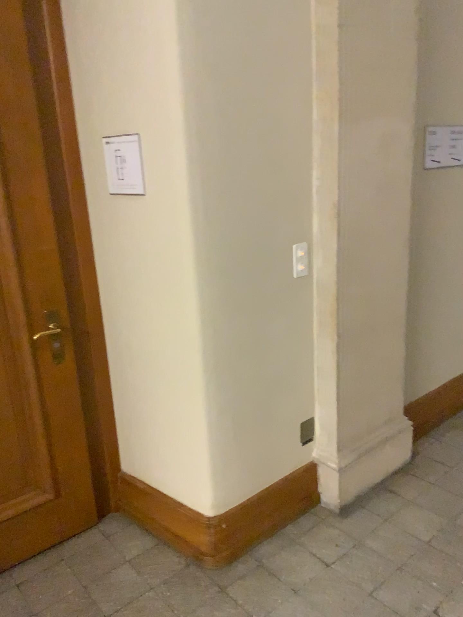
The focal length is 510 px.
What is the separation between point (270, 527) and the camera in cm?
230

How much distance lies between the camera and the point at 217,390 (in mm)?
2021

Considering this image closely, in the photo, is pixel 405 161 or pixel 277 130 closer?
pixel 277 130

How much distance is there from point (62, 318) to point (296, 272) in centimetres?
101

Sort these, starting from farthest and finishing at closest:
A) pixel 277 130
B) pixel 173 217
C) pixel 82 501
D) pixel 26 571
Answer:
pixel 82 501
pixel 26 571
pixel 277 130
pixel 173 217

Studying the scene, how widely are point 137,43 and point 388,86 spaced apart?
1.07 meters

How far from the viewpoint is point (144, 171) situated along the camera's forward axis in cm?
185

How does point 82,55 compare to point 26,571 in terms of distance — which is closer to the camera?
point 82,55

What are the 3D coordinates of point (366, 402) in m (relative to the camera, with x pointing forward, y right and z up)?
(2.49, 0.66, -0.49)

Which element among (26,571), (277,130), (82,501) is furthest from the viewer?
(82,501)

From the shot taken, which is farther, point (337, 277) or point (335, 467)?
point (335, 467)

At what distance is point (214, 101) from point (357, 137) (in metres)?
0.69

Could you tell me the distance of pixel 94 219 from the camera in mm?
2137

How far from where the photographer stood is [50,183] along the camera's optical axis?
202 cm

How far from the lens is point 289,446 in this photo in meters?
2.36

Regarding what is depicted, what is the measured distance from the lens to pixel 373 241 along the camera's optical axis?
229cm

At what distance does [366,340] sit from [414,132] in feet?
3.69

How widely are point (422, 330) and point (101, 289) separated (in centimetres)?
176

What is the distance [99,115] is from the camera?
196 cm

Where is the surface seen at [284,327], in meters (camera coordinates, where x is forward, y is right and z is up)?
(2.20, 0.23, -0.11)

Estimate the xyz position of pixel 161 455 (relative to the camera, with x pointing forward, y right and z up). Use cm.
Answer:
(223, -30, -67)

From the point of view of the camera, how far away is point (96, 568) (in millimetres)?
2148

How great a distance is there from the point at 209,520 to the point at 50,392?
2.81 ft
